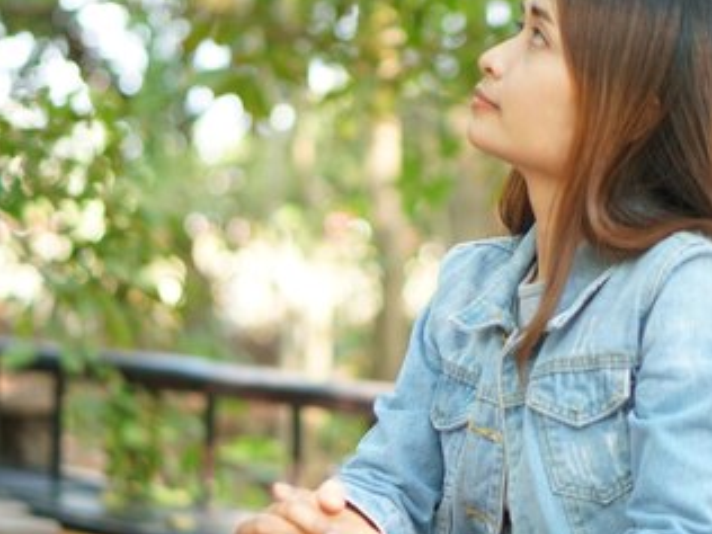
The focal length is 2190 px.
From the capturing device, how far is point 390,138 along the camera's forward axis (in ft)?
29.9

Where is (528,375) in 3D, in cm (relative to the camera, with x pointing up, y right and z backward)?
(-8, 13, -171)

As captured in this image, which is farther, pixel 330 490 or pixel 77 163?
pixel 77 163

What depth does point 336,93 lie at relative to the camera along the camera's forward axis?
4.62 m

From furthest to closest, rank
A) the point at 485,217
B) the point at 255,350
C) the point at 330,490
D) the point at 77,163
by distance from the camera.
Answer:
the point at 255,350 > the point at 485,217 > the point at 77,163 > the point at 330,490

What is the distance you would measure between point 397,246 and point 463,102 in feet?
15.6

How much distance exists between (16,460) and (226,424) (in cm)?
568

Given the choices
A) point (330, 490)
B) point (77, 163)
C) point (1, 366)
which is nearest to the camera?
point (330, 490)

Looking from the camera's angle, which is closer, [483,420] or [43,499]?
[483,420]

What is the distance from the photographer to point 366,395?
3761 millimetres

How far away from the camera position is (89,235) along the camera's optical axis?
4261 millimetres

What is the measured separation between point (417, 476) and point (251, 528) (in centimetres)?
26

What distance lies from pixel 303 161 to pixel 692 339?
9670mm

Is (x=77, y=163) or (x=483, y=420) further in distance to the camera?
(x=77, y=163)

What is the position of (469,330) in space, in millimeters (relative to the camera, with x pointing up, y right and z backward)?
(-52, 94, -1804)

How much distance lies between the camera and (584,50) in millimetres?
1718

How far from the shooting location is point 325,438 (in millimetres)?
11581

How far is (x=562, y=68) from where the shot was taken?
173 centimetres

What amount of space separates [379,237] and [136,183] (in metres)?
5.22

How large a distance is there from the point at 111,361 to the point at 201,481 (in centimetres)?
33

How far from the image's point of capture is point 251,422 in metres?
11.2

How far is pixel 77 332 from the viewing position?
443 cm

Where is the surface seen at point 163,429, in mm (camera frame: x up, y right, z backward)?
(-331, -393, -4483)
